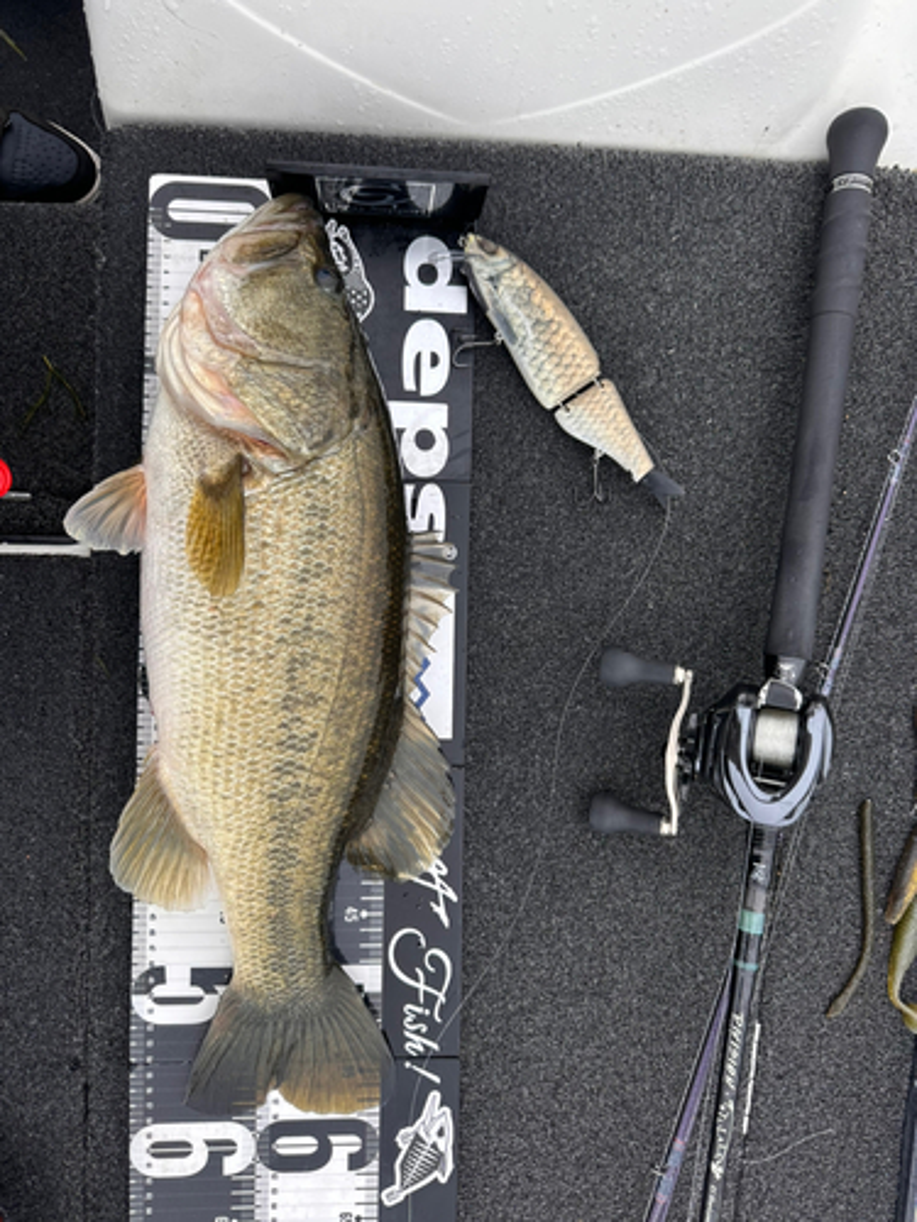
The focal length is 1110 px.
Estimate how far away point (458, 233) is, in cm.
76.3
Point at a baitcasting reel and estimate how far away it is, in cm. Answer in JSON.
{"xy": [727, 749], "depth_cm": 69.9}
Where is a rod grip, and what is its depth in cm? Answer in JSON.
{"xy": [825, 382], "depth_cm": 74.2}
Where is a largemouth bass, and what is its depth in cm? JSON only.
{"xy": [279, 651], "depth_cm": 60.8}
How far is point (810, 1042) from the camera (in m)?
0.81
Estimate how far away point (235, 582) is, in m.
0.60
